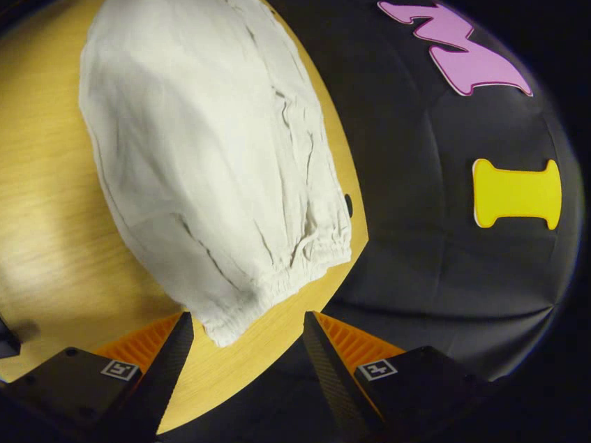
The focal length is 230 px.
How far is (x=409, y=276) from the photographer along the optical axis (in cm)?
52.6

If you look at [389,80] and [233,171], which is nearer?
[233,171]

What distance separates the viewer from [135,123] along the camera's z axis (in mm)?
102

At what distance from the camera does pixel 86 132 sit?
76mm

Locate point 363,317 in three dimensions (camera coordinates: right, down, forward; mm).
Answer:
(191, 277, 514)

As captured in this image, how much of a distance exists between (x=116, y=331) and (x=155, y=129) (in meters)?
0.152

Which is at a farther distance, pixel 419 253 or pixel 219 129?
pixel 419 253

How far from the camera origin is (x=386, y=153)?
497mm

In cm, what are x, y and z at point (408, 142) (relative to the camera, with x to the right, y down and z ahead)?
(28.0, -20.3, 45.2)

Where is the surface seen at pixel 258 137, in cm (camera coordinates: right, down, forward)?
(-3.4, -9.7, 21.1)

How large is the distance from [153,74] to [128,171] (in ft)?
0.318

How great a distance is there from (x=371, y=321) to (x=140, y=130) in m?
0.607

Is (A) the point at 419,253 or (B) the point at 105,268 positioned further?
(A) the point at 419,253

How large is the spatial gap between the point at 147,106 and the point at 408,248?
60.5 cm

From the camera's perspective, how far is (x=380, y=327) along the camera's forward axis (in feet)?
1.543

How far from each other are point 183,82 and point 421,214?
0.545 meters

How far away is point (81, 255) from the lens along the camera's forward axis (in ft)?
0.246

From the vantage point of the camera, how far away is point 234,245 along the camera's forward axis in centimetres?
16.9

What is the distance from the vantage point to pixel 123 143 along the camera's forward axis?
9.7cm

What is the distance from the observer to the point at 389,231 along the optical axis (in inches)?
21.95

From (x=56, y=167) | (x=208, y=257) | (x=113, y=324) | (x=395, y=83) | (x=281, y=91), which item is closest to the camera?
(x=56, y=167)

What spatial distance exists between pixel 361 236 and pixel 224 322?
458 millimetres

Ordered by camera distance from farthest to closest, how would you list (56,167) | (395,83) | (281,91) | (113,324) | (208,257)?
(395,83)
(281,91)
(208,257)
(113,324)
(56,167)
